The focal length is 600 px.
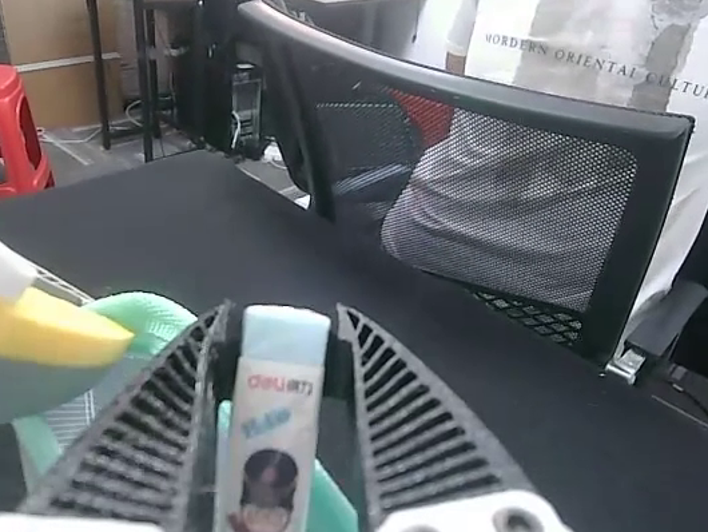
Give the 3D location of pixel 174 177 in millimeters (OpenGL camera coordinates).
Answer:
(-195, 96, -649)

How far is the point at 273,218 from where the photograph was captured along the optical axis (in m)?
0.598

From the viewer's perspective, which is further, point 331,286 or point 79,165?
point 79,165

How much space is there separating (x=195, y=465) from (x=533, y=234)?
1.925ft

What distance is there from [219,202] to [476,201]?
276mm

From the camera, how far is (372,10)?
1815 mm

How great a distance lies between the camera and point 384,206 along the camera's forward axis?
763 millimetres

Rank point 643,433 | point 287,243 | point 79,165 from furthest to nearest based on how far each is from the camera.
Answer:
point 79,165 > point 287,243 > point 643,433

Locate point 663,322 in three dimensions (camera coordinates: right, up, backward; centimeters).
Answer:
(35.6, -6.5, -72.1)

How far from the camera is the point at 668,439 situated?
41.3 cm

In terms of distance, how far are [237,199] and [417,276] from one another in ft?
0.688

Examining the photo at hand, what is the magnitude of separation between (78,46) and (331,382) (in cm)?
242.1

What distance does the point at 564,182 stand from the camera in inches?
22.68

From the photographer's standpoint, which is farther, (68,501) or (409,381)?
(409,381)

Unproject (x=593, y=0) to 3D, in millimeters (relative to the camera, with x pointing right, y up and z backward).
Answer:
(267, 296, -684)

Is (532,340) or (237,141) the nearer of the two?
(532,340)

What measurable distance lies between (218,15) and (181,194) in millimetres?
1506

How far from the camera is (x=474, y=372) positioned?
0.448 meters

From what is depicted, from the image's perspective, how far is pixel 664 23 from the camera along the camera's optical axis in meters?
0.657

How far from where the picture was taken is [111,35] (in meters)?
2.166

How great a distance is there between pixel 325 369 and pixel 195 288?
1.275 ft

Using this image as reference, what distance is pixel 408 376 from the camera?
108 millimetres

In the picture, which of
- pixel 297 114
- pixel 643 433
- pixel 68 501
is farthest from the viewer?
pixel 297 114
